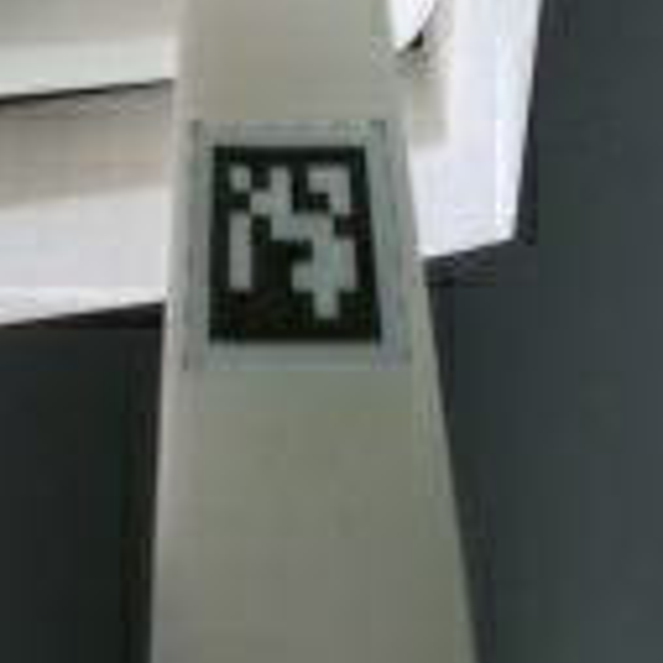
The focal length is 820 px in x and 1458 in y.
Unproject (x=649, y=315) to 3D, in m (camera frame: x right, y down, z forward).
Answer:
(0.106, -0.003, 0.287)

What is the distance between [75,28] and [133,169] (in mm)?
24

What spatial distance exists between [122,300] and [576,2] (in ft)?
0.445

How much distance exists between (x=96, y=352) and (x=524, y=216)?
0.451 feet

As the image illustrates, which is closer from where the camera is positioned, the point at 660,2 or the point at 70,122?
the point at 70,122

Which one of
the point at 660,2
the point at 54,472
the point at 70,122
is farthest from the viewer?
the point at 54,472

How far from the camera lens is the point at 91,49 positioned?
0.196 meters

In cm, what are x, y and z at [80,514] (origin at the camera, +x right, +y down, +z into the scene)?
(-8.8, 3.6, 28.1)

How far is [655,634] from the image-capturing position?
0.347 meters

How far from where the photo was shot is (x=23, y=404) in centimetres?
26.2

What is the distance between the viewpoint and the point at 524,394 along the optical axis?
0.956ft

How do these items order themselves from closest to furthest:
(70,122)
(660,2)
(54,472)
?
(70,122) < (660,2) < (54,472)

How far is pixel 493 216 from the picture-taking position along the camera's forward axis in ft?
0.735

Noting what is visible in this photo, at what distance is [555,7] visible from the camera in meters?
0.242

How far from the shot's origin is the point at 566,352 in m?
0.288

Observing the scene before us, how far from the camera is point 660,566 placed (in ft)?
1.093

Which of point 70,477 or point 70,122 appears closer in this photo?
point 70,122

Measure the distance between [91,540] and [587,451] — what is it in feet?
0.584

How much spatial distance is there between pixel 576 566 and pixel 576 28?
0.130 m

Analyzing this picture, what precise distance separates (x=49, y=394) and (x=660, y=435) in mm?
214

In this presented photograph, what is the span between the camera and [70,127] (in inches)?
8.50

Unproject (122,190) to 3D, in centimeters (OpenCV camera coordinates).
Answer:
(-5.3, -2.0, 20.6)
